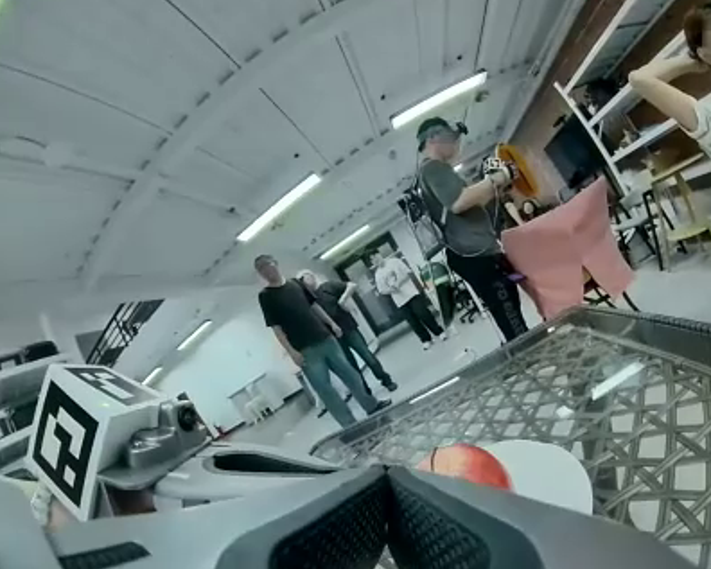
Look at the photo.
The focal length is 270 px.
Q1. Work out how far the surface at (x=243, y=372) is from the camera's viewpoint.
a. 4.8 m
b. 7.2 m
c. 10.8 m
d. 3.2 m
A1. a

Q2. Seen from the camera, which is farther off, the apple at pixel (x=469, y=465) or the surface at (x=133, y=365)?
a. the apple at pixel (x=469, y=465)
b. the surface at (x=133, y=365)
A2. b

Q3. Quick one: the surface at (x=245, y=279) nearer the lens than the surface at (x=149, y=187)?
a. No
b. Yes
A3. a

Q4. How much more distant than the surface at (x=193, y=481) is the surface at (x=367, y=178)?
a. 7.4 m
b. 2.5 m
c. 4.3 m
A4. c

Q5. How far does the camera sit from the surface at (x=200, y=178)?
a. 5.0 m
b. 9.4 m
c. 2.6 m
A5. c

